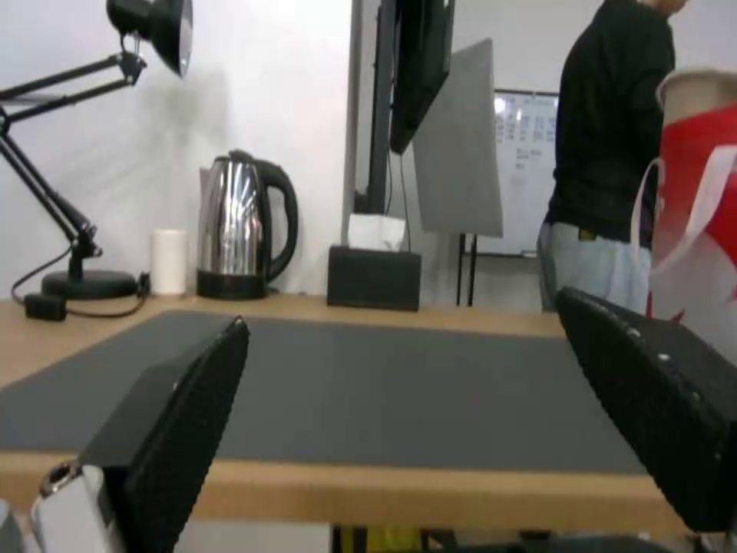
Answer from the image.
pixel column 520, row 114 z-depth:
97 inches
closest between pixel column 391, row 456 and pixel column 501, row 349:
pixel column 391, row 456
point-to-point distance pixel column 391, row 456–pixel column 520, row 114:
101 inches
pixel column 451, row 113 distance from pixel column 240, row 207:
50 inches
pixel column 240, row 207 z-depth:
29 inches
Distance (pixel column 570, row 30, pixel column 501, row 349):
120 inches
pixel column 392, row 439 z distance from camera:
11 inches
